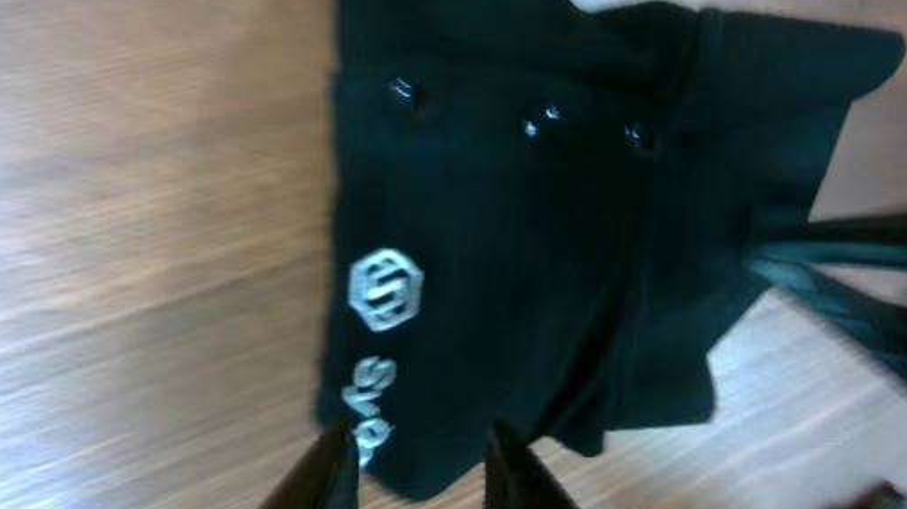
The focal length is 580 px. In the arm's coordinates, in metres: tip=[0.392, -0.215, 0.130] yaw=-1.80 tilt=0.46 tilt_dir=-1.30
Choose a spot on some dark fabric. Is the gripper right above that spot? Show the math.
Dark fabric: at (574, 238)
Spot straight below the gripper: (277, 248)
Error right in the image ≈ 0.128 m
Error up in the image ≈ -0.005 m
Image right, in the arm's axes = (cos(yaw), sin(yaw)) = (cos(-1.80), sin(-1.80)) = (-0.227, -0.974)
Image up, in the arm's axes = (-sin(yaw), cos(yaw)) = (0.974, -0.227)
Move = error right * image right + error up * image up = 0.128 * (-0.227, -0.974) + (-0.005) * (0.974, -0.227) = (-0.034, -0.124) m
Goal = tip + move = (0.392, -0.215) + (-0.034, -0.124) = (0.358, -0.339) m
Length of the move = sqrt((-0.034)^2 + (-0.124)^2) = 0.129 m
Lined up (within 0.02 m)? 0.129 >= 0.02, so no
